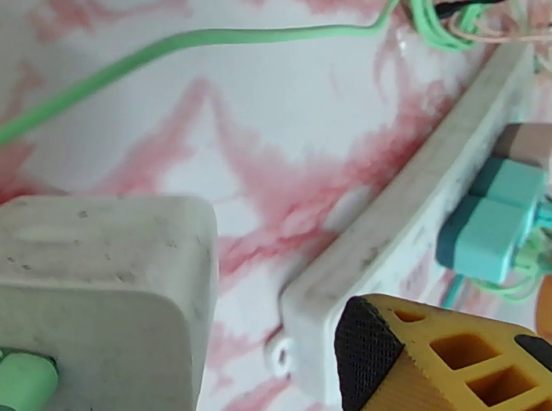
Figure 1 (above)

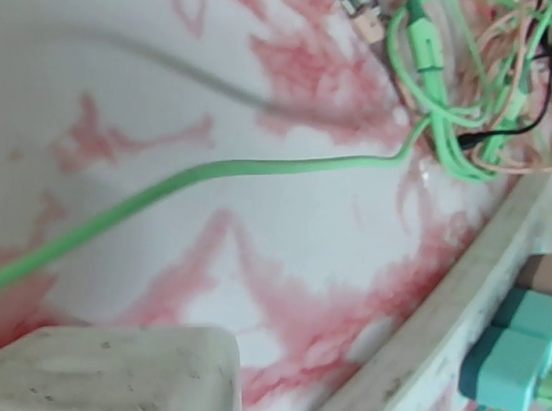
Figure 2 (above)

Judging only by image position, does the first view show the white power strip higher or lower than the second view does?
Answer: higher
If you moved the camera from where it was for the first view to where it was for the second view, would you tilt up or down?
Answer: up
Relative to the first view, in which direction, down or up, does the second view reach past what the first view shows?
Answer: up
